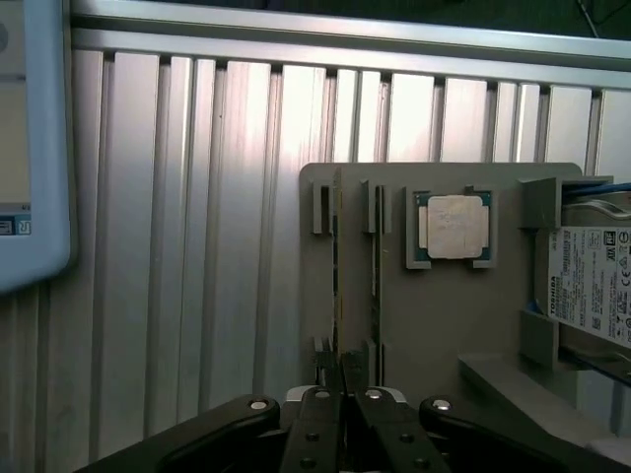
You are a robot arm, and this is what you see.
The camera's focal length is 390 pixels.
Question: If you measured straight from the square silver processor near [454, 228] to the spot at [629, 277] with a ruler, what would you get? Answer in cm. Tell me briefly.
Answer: Around 10.0 cm, point to point.

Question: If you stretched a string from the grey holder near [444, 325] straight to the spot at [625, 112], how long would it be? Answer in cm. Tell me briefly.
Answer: Best guess: 21.2 cm.

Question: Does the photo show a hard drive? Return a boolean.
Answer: true

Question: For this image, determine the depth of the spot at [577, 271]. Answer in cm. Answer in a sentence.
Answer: That's 23.2 cm.

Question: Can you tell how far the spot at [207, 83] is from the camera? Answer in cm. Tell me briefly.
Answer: Approximately 27.9 cm.

